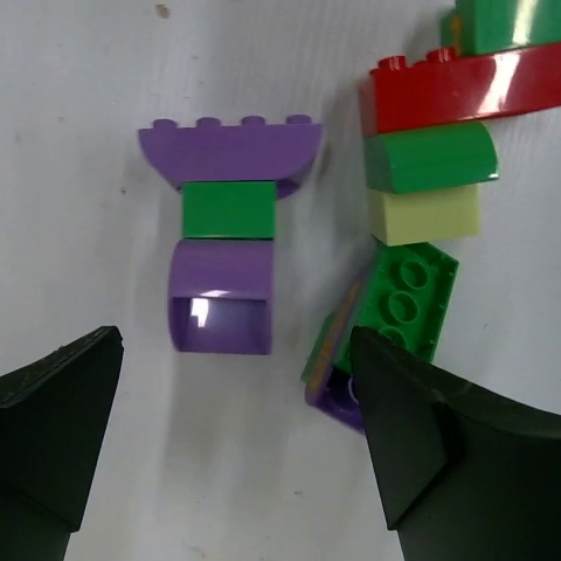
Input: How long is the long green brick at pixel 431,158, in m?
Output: approximately 0.044 meters
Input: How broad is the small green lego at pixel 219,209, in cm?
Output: approximately 1.9 centimeters
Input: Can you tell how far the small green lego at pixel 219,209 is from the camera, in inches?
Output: approximately 6.1 inches
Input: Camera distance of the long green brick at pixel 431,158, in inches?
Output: approximately 5.6 inches
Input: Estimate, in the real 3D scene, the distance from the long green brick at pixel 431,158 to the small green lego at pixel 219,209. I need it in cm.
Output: approximately 7.0 centimeters
